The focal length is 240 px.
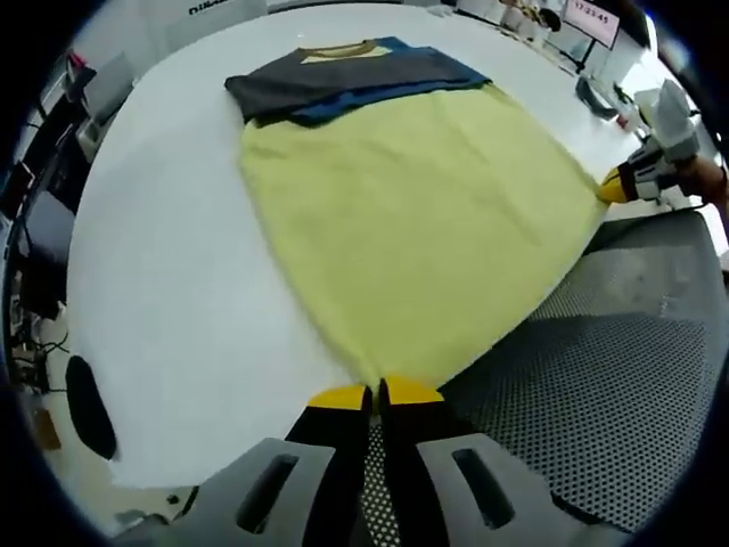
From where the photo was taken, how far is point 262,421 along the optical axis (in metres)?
0.108

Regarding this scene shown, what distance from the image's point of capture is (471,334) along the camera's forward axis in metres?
0.133

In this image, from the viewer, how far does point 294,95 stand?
182 millimetres

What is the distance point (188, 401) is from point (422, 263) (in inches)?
6.94

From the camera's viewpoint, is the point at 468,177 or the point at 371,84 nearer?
the point at 468,177

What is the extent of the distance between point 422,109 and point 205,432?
0.319 m

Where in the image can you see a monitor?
(595, 16)

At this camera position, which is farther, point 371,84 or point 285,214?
point 371,84

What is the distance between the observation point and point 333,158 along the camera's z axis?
166 mm

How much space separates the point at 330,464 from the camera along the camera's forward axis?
0.165 feet

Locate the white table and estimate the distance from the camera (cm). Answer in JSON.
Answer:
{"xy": [171, 285], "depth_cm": 12.6}

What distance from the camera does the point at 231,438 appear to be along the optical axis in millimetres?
101

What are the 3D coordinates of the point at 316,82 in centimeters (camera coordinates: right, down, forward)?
(-5.7, -20.2, 19.2)

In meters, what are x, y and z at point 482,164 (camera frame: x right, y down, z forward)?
(0.098, -0.095, 0.180)

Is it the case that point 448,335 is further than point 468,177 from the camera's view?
No

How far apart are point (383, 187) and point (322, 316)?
0.313 feet

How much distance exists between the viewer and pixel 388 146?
0.571ft

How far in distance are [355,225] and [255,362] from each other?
10.3 cm

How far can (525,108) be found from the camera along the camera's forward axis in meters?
0.240
